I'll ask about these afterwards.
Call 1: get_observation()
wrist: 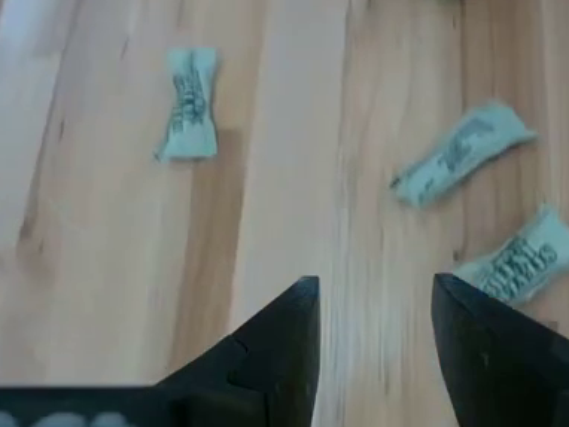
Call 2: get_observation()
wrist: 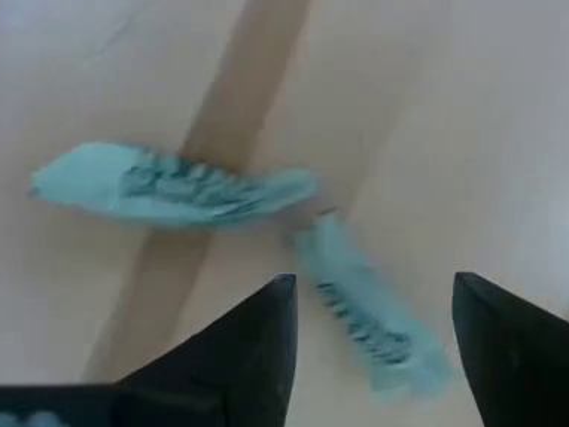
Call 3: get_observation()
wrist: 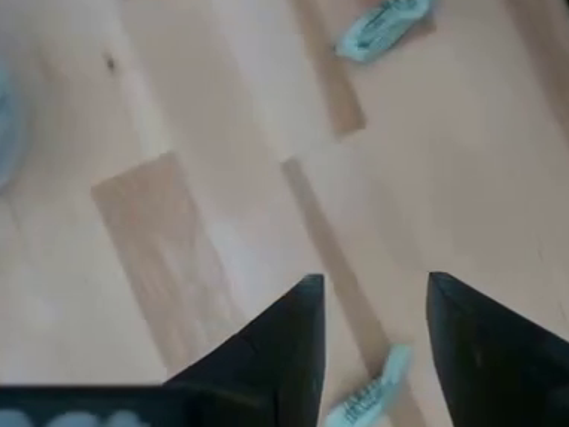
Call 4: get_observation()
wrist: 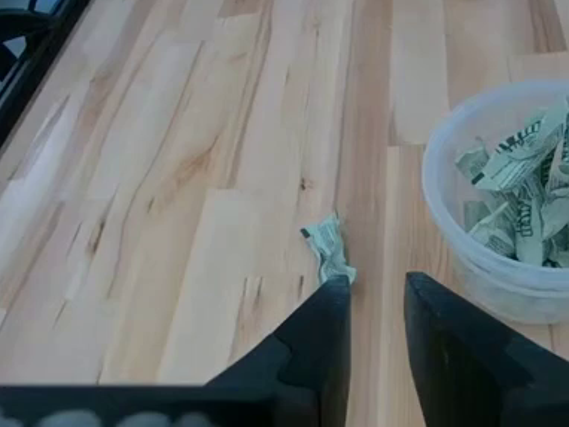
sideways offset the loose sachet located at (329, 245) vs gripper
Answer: 15 millimeters to the left.
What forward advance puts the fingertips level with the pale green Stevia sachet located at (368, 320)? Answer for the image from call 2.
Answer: 18 millimeters.
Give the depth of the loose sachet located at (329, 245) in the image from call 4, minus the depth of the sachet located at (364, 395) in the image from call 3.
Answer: 79 millimeters.
